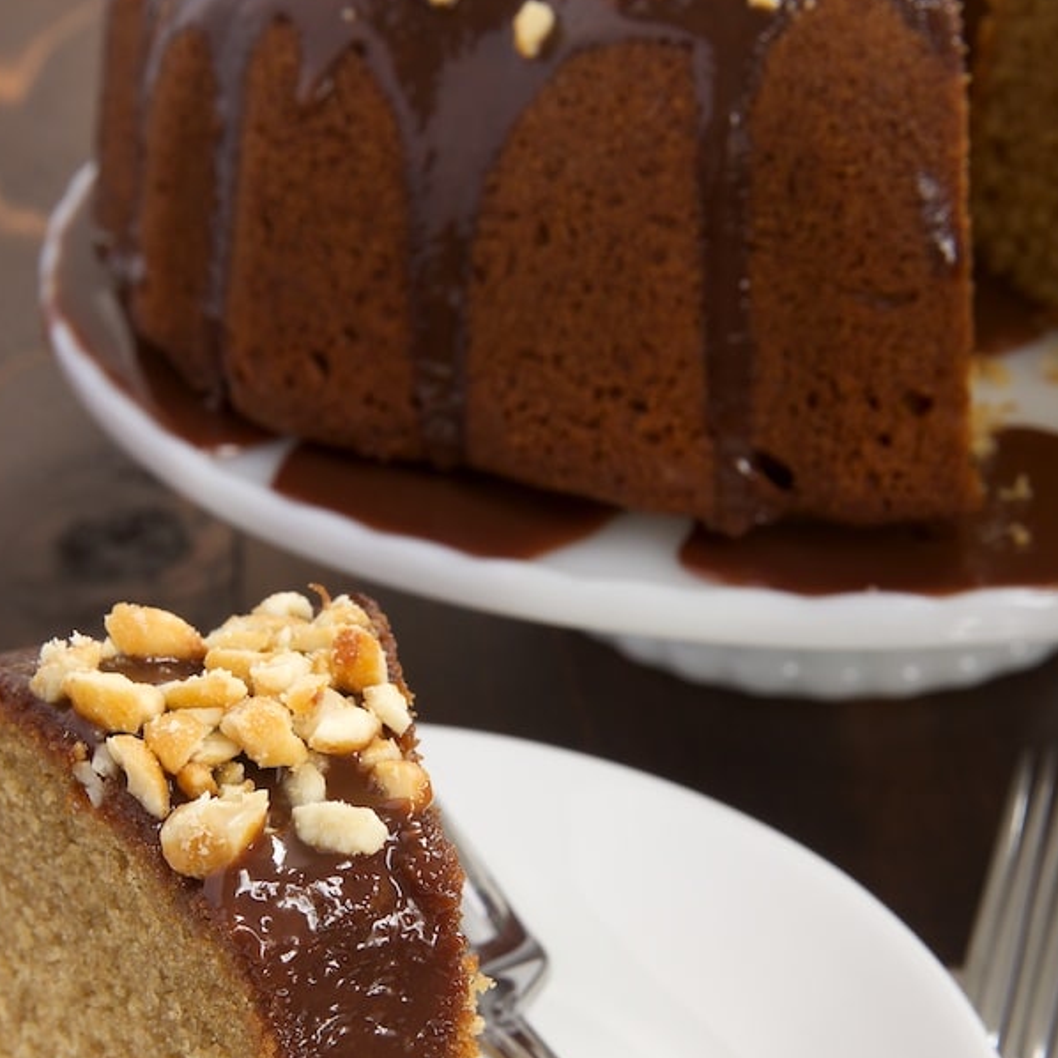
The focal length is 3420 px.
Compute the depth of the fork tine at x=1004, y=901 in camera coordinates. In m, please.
The distance from the camera to the fork tine at x=1004, y=901 is 0.470 m.
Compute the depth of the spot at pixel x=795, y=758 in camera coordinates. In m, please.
The distance from the camera to the spot at pixel x=795, y=758 is 0.534 m.
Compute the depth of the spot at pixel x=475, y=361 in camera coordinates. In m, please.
The distance from the camera to the spot at pixel x=475, y=361 is 0.513 m.
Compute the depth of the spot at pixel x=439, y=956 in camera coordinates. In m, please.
The distance from the camera to the spot at pixel x=439, y=956 is 0.366 m.
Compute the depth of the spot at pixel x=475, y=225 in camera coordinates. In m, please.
The distance from the camera to the spot at pixel x=475, y=225 is 0.502 m.
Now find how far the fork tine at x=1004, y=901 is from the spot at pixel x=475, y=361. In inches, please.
Measured in 3D, the distance from the spot at pixel x=475, y=361 to the fork tine at x=1004, y=901 is 4.5 in.
